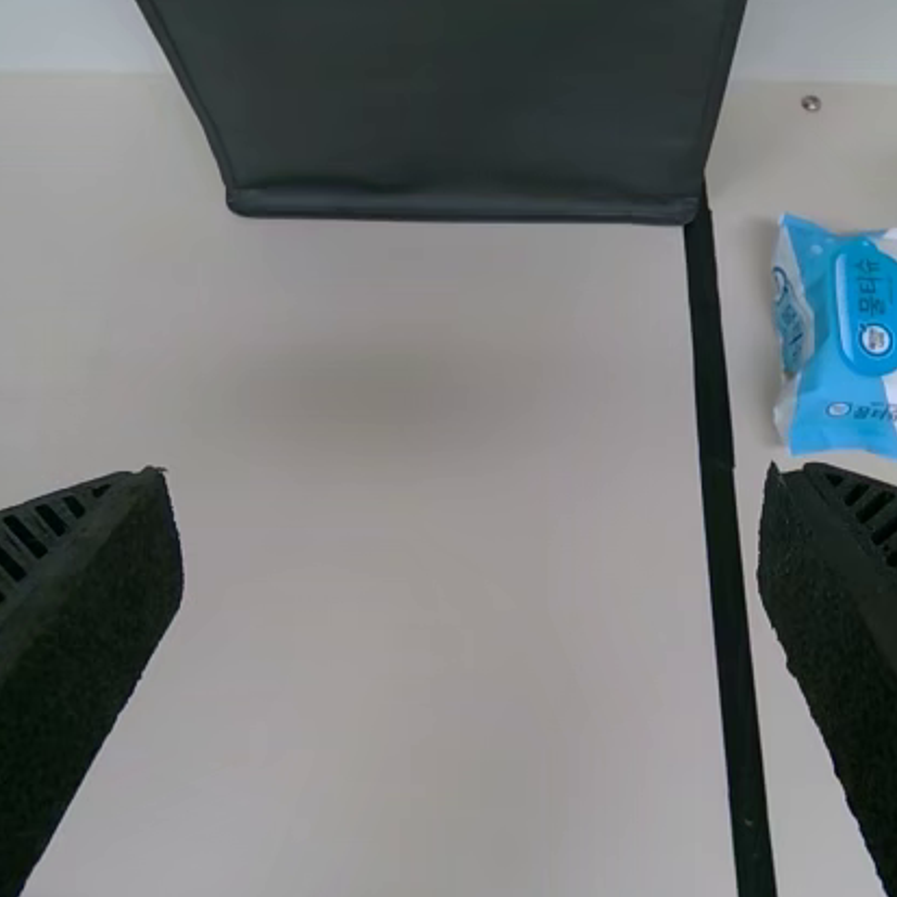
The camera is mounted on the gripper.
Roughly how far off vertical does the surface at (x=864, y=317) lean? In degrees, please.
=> 83 degrees
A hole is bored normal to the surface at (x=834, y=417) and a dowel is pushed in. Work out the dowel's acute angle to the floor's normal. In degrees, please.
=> 67 degrees
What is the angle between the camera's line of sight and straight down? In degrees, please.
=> 24 degrees
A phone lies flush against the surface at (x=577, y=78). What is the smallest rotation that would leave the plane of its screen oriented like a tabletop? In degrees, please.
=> 89 degrees
